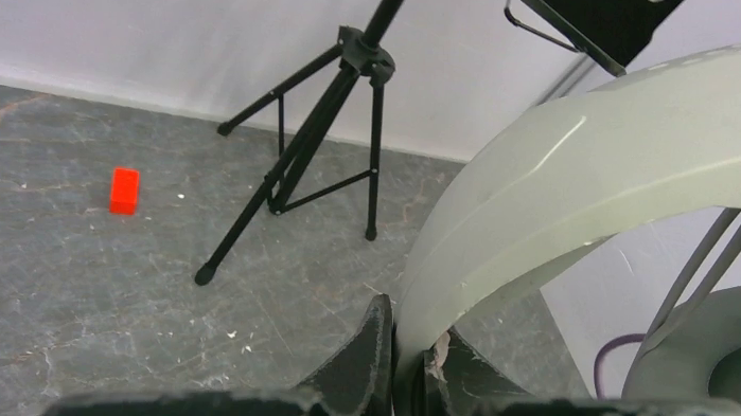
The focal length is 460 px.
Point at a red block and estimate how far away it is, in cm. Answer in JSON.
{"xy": [125, 182], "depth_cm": 54.0}
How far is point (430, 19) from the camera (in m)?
0.71
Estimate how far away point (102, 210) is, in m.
0.53
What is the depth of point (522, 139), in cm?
8.9
